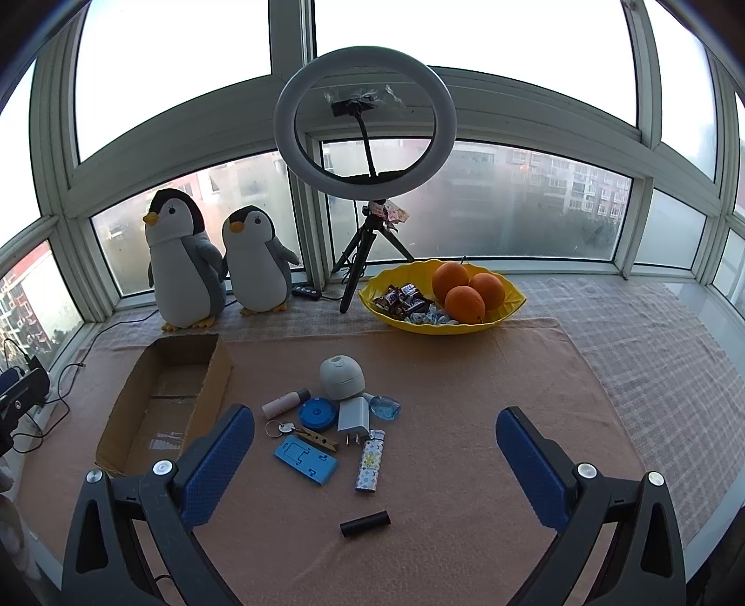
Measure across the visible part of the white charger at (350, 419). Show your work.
Actual size ≈ 3.8 cm
Edges: (338, 419), (369, 419)
Size in the image = 369 - 338 = 31 px
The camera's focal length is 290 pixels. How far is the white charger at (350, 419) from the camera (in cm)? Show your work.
Distance = focal length * actual size / size in the image = 290 * 3.8 / 31 = 35.5 cm
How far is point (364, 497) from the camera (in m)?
0.28
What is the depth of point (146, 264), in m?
0.60
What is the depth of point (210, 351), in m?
0.43
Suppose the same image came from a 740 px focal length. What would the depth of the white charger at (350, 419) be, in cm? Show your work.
Distance = focal length * actual size / size in the image = 740 * 3.8 / 31 = 90.7 cm
